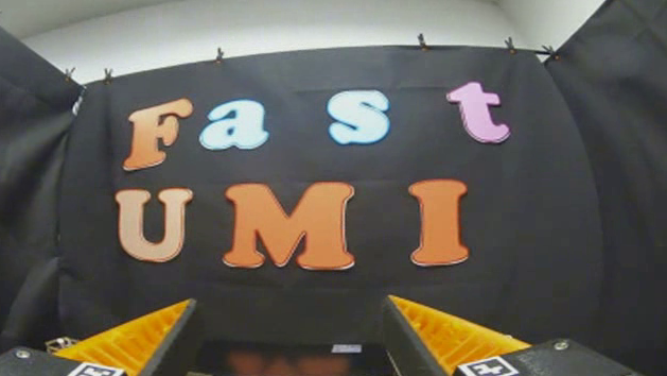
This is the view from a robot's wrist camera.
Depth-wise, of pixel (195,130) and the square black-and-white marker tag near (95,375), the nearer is the square black-and-white marker tag near (95,375).
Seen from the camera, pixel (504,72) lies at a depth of 41.4 inches.
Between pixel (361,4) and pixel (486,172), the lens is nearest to pixel (486,172).
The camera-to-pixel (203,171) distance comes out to 38.2 inches.
